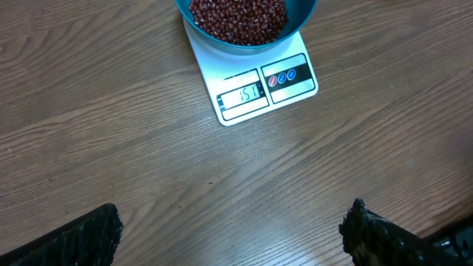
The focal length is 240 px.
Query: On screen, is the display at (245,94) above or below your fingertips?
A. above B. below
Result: A
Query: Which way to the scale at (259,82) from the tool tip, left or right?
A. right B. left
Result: A
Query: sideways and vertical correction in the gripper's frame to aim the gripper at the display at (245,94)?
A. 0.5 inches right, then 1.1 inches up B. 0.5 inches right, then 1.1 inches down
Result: B
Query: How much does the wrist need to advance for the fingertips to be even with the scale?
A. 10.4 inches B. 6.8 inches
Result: A
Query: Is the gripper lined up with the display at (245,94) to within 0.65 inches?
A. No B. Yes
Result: A
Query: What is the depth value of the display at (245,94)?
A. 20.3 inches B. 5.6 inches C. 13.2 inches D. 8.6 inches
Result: C
